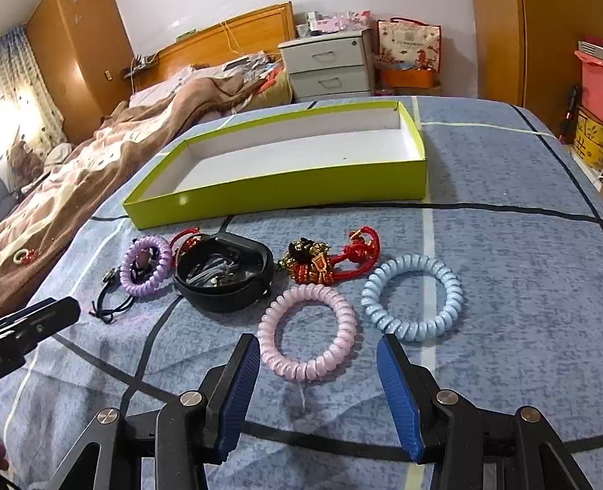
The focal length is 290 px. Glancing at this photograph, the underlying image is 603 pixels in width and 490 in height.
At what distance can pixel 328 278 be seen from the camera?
0.545 ft

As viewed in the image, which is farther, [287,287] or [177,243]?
[177,243]

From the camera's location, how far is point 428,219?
0.19 m

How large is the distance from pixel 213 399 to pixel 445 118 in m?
0.37

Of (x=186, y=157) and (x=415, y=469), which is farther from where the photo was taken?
(x=186, y=157)

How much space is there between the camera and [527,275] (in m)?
0.13

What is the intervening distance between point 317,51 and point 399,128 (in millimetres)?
1137

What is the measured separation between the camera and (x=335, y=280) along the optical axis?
0.17 metres

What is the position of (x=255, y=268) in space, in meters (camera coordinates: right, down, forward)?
(-0.030, 0.015, 0.188)

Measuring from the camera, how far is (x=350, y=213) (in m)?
0.21

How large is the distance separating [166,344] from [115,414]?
0.10 meters

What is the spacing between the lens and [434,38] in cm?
114.7

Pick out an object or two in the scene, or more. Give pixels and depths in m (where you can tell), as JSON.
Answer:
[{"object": "pink coil bracelet", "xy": [307, 331]}, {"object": "pale blue coil bracelet", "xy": [411, 297]}, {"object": "black band", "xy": [223, 274]}, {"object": "blue checked bedspread", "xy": [533, 281], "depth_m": 0.130}]

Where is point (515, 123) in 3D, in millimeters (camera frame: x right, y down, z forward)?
(266, -161, 275)

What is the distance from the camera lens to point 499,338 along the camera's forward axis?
115 millimetres

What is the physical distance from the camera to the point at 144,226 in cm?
26.7

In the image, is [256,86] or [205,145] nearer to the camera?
[205,145]

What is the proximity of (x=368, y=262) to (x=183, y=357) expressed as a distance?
11.8 cm
